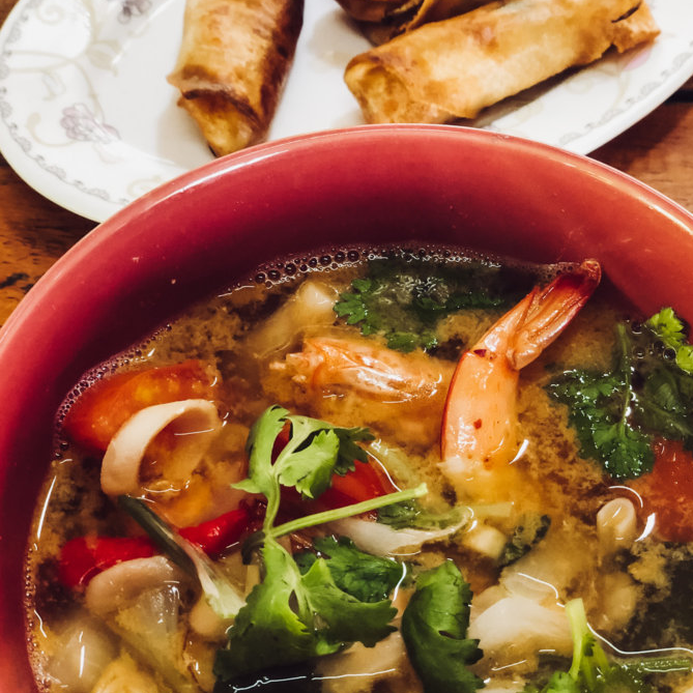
Operator: Range to the fresh herb sprig at pixel <320, 581>? (Unit: cm)
Robot: Approximately 25.5 centimeters
Operator: Depth of the golden brown spring roll at pixel <503, 44> from the viewer? (Unit: cm)
Robot: Approximately 40.0 centimeters
Operator: Tell me the distance from the camera to the shrimp at pixel <499, 374>. (Unit: cm)
Robot: Approximately 29.7 centimeters
Operator: The red chili pepper at pixel <141, 547> is how far from the camera? (Unit: cm)
Robot: Approximately 27.9 centimeters
Operator: Compute the depth of pixel <190, 523> in camera coordinates. (Unit: cm)
Robot: Approximately 28.5 centimeters
Operator: Quick check: how far is the golden brown spring roll at pixel <503, 44> from the red chili pepper at pixel <141, 547>? (Unit: cm)
Robot: Approximately 20.3 centimeters
Operator: Range to the tomato wedge at pixel <133, 398>? (Unit: cm)
Robot: Approximately 29.3 centimeters
